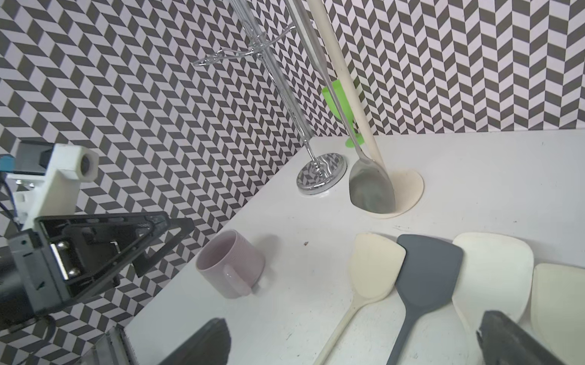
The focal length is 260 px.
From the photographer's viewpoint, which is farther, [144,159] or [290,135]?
[290,135]

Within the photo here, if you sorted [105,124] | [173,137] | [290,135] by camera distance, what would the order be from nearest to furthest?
[105,124]
[173,137]
[290,135]

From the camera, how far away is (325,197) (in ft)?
1.995

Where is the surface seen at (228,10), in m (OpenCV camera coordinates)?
(-0.176, -0.465, 0.769)

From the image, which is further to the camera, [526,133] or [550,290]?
[526,133]

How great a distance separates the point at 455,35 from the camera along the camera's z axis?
16.95 inches

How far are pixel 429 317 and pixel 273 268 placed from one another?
29.8 cm

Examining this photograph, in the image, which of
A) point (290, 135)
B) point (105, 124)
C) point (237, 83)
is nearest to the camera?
point (105, 124)

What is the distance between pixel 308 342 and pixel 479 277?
0.246m

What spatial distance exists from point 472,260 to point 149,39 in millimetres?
789

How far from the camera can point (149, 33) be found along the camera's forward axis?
2.175 feet

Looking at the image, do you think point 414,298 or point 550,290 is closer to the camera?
point 550,290

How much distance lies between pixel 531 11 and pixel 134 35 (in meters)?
0.792

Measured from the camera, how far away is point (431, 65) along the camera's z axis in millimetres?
494

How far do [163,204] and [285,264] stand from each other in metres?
0.392

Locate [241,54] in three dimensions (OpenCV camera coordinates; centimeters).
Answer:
(-10.9, -27.1, 60.0)

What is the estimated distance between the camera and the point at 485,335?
70 mm

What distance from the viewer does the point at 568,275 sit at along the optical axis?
0.225 meters

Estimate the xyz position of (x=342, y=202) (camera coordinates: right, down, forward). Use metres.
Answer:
(0.116, 0.042, 0.560)

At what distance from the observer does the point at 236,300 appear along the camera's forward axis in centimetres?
50.6

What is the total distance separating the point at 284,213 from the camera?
2.113 feet

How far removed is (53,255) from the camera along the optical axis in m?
0.221

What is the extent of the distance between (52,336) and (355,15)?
2.919 feet
